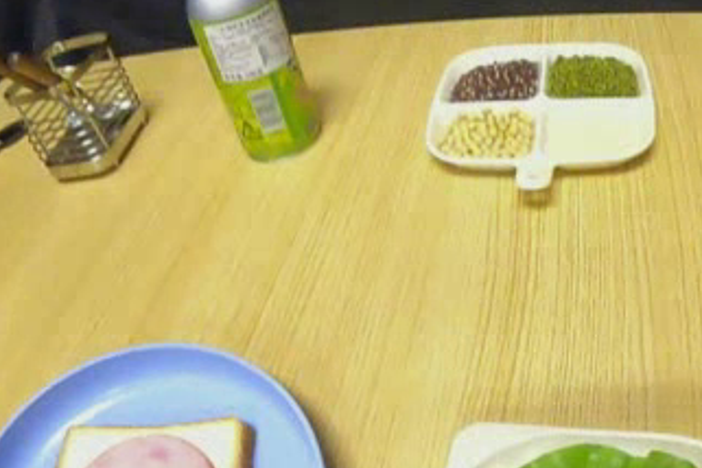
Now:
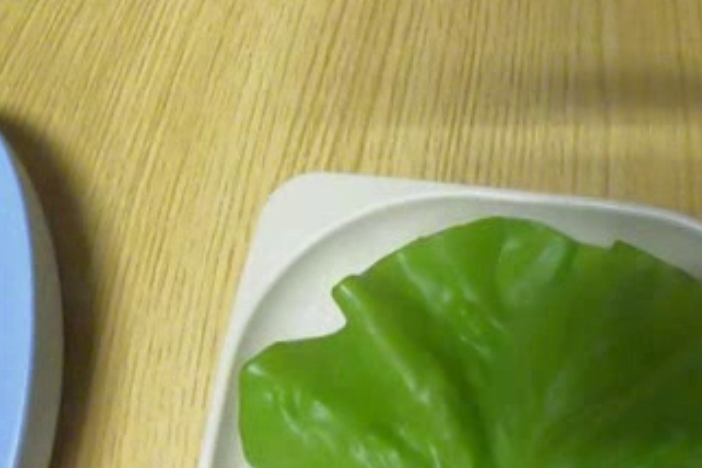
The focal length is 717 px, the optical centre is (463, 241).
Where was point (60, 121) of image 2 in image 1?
[303, 384]
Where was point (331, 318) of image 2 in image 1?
out of view
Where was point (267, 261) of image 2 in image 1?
out of view
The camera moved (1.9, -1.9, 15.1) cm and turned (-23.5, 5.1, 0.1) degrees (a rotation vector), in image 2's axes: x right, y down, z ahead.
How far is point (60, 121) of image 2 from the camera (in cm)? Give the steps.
Same point in image 1: (303, 384)
Lens distortion: too large to triangulate
Estimated depth ≈ 22.0 cm
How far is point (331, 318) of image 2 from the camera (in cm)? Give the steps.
Same point in image 1: out of view, so can't triangulate
Estimated depth ≈ 17.8 cm
